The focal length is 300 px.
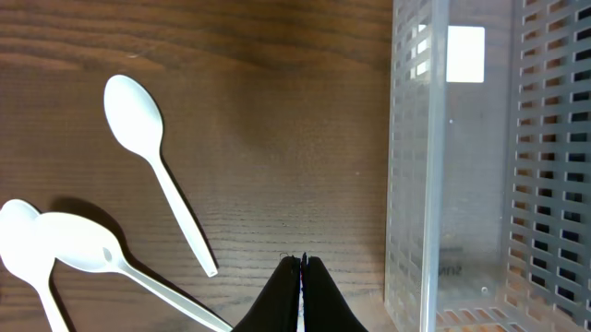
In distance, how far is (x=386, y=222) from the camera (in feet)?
0.816

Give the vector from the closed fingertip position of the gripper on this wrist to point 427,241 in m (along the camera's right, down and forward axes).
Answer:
(0.072, 0.007, 0.068)

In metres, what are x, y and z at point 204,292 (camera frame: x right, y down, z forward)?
(-0.074, 0.101, 0.238)

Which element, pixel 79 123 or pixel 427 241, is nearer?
pixel 427 241

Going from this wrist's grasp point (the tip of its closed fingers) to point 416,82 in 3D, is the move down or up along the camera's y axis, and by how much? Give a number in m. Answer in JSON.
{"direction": "up", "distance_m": 0.086}

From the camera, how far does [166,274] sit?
0.766 ft

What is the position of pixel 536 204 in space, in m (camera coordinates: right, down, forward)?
(0.182, 0.029, 0.226)

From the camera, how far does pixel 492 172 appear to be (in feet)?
0.828

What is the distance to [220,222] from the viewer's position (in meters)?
0.235

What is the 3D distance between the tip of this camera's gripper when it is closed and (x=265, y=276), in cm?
15.8

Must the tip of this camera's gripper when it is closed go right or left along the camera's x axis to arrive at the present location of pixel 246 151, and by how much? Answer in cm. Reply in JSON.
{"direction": "left", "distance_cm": 3.9}

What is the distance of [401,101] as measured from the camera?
0.717 feet

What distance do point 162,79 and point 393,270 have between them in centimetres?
22.9

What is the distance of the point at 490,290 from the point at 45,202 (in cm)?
36.8

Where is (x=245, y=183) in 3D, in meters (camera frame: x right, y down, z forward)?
(-0.041, 0.014, 0.235)

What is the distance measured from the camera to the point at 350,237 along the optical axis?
24.7 cm

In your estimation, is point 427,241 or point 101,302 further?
point 101,302

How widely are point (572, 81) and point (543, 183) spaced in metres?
0.073

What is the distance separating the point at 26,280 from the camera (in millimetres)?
223

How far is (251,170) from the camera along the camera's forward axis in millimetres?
235

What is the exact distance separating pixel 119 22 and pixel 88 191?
0.128m

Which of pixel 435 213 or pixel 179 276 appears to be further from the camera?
pixel 179 276

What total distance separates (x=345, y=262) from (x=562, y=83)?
20.4 centimetres

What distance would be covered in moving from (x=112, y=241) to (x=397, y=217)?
214 millimetres

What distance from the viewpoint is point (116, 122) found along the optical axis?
0.222 meters
